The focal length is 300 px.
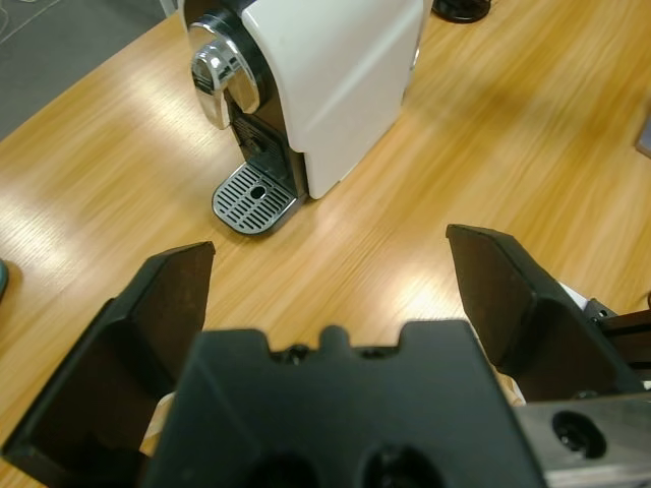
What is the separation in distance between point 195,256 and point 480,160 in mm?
401

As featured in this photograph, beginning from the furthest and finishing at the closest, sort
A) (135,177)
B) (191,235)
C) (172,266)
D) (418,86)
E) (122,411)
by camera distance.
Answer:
(418,86) > (135,177) > (191,235) > (172,266) > (122,411)

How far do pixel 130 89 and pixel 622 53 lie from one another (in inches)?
30.57

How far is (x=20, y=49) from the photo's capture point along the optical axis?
156.0 centimetres

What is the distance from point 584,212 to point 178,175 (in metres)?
0.52

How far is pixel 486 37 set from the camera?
47.5cm

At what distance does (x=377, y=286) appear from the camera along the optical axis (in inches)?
13.47

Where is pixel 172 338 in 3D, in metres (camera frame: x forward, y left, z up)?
(0.091, 0.048, -0.022)

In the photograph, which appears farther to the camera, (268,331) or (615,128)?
(615,128)

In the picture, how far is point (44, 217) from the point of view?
1.217ft

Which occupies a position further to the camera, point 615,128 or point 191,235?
point 615,128

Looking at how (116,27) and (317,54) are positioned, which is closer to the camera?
(317,54)

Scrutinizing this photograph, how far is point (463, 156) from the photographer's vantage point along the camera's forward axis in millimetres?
400

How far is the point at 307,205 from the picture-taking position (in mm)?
376

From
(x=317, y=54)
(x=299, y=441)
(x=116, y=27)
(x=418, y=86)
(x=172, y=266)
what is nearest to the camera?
(x=299, y=441)

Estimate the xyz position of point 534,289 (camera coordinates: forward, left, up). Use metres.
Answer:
(0.076, -0.051, -0.007)

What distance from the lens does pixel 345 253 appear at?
35.5 centimetres

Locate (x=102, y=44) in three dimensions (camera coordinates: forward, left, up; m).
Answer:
(1.550, 1.213, 1.158)

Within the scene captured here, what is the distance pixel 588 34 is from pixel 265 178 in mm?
592

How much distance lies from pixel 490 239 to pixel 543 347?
35 millimetres

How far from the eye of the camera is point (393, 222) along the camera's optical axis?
36.9 cm

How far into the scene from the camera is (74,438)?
0.06m

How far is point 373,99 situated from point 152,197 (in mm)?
292
